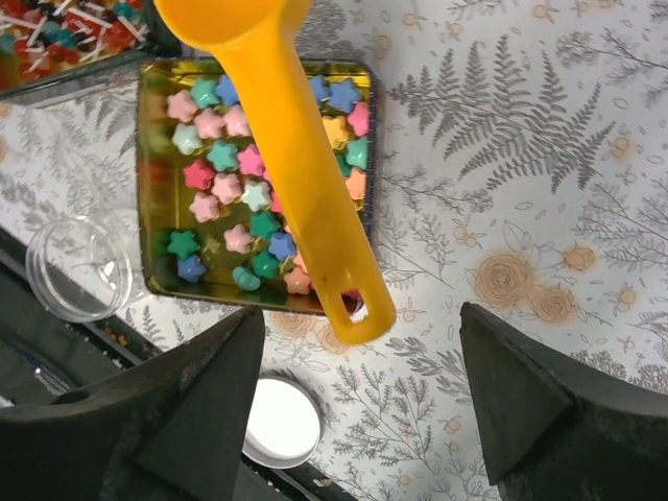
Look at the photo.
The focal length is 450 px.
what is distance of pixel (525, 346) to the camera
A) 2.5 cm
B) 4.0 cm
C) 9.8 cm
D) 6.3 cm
C)

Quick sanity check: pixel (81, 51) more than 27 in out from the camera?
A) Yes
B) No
B)

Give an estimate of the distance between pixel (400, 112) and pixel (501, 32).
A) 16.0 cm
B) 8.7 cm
B)

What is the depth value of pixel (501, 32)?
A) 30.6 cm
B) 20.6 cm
A)

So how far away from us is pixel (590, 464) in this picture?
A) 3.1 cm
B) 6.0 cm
B)

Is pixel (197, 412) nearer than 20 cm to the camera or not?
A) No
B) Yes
B)

